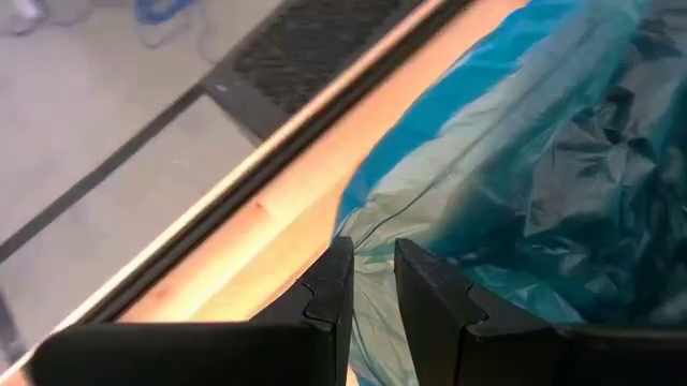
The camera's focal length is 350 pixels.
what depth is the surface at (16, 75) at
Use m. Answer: 1.650 meters
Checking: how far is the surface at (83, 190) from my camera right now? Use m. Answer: 1.392 meters
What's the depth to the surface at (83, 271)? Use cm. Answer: 127.3 centimeters
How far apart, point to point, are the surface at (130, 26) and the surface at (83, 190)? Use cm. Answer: 82.1 centimeters
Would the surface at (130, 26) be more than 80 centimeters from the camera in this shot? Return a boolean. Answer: True
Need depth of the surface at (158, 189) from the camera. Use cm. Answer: 133.2 centimeters
